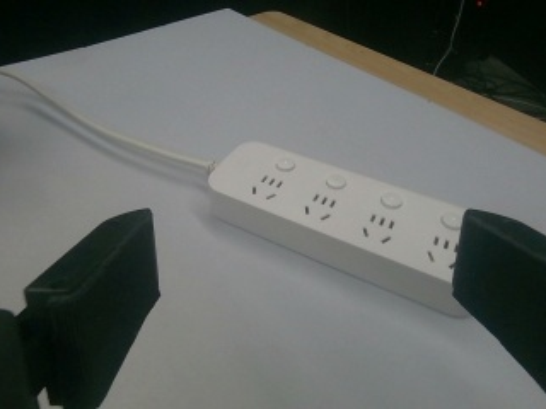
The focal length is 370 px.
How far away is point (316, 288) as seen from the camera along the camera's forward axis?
0.813ft

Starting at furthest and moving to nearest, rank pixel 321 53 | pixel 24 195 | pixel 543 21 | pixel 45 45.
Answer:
pixel 543 21 → pixel 45 45 → pixel 321 53 → pixel 24 195

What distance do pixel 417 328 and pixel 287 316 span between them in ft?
0.262

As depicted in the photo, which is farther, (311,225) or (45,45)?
(45,45)

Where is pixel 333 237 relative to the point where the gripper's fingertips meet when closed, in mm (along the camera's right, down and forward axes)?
(32, 15, 125)

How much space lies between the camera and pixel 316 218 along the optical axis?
0.813 ft

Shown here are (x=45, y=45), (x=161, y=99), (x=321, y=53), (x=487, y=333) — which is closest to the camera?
(x=487, y=333)

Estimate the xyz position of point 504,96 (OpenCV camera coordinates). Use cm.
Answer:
(100.2, -47.0, 162.2)

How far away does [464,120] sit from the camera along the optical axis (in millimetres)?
388

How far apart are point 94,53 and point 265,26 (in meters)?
0.249

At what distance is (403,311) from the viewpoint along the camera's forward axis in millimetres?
238

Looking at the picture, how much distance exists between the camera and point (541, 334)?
0.073m

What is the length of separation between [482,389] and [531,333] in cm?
16.4

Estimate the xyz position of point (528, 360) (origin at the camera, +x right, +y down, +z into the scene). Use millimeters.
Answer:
(52, 32, 76)

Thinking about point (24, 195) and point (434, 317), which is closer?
point (434, 317)

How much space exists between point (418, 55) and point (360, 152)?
156.3 cm

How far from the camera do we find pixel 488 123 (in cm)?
41.3

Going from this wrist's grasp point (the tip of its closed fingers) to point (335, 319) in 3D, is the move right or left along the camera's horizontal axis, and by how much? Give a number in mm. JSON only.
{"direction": "right", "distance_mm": 33}

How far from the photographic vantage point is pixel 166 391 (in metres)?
0.200

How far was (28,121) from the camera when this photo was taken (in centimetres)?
37.9

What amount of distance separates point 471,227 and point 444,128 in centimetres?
32.5

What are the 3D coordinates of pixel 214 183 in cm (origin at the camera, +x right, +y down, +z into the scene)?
(-4.3, -1.6, 27.2)

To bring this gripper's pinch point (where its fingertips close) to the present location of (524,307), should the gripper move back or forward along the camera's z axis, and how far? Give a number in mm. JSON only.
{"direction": "back", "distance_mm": 36}

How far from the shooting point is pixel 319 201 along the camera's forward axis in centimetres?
25.9

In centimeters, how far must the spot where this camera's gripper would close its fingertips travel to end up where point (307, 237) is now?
13.8

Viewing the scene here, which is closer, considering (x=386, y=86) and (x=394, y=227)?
(x=394, y=227)

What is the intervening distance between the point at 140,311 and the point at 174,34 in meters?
0.551
